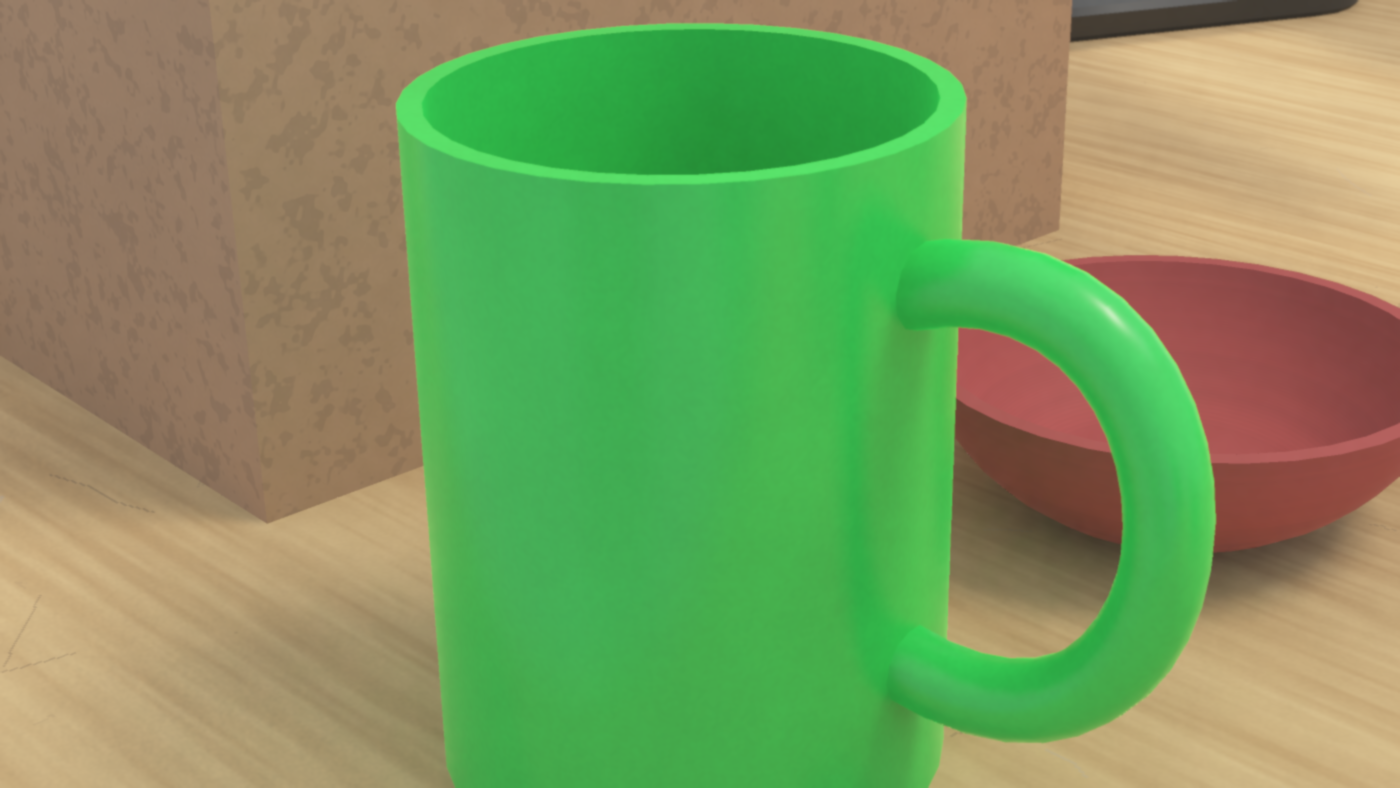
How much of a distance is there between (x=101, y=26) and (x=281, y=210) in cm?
4.4

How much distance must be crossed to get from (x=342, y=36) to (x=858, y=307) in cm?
12.7

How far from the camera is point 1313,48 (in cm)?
59.9

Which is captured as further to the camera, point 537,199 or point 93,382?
point 93,382

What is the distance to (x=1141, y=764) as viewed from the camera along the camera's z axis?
278mm

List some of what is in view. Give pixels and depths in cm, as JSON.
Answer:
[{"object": "mug", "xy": [743, 417], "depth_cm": 23.2}]

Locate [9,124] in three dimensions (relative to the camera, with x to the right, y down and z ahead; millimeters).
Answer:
(-122, -48, 376)

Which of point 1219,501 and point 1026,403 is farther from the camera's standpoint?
point 1026,403

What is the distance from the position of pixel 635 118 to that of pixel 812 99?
0.079 ft

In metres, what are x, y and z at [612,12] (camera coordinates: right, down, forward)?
(-0.015, -0.065, 0.362)

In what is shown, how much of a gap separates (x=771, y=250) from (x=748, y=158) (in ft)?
0.203

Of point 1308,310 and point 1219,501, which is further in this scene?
point 1308,310

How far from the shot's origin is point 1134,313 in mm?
227

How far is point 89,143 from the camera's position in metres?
0.353

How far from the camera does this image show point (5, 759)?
0.930 ft

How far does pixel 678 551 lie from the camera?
23.8 centimetres

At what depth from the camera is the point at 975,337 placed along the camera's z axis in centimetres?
35.9

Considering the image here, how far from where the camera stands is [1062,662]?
24.2 centimetres
